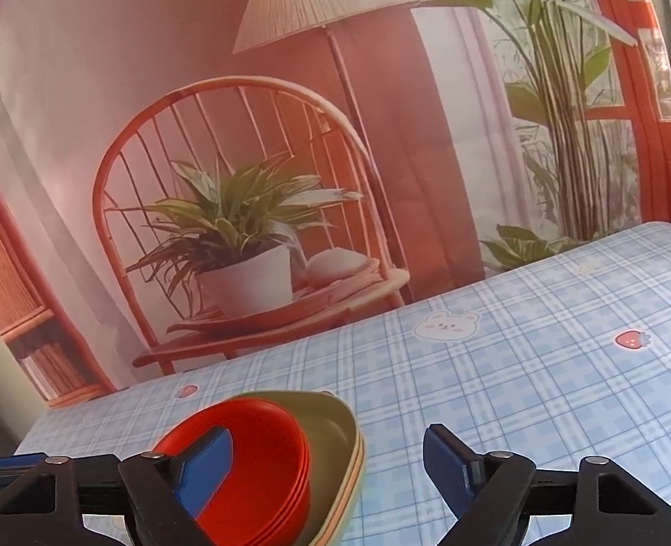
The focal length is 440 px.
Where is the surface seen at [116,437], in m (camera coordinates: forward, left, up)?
(0.422, 0.247, -0.177)

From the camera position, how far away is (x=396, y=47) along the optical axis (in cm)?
49.6

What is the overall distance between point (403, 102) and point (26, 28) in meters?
0.557

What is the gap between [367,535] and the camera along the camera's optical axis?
0.231 meters

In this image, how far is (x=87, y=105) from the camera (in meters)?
0.507

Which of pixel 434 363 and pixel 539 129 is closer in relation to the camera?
pixel 434 363

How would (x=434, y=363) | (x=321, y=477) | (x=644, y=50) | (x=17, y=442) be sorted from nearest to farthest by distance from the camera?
(x=321, y=477)
(x=434, y=363)
(x=644, y=50)
(x=17, y=442)

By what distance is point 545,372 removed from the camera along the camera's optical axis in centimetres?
30.0

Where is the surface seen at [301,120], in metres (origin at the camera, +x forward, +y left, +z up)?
(0.533, 0.042, 0.194)

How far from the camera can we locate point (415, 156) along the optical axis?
561 mm

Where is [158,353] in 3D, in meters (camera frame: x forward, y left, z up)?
(0.677, 0.293, -0.127)

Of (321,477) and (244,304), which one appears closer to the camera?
(321,477)

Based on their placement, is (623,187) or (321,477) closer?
(321,477)

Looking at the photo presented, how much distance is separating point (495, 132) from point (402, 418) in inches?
16.26

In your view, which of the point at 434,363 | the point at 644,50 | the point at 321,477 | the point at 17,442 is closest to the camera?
the point at 321,477

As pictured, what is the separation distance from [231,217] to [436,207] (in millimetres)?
278

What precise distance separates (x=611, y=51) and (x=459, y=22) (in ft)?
0.762

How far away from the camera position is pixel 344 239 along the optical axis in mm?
605

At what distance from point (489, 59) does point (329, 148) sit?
246 mm

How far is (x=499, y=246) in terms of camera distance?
2.004 ft

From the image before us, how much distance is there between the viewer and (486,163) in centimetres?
56.4

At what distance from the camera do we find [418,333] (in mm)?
412

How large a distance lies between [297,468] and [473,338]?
0.701ft
